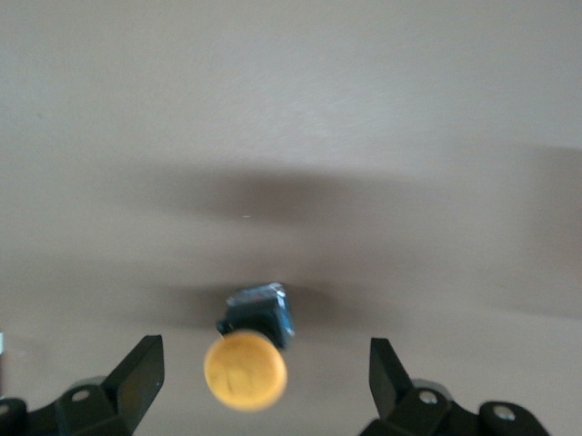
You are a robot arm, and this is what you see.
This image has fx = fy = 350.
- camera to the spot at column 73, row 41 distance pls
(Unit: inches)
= 8.4
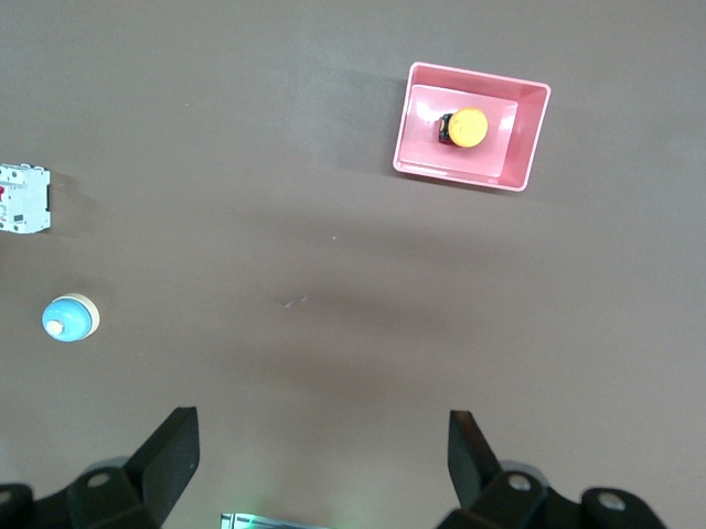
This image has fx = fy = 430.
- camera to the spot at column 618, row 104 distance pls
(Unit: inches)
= 19.5
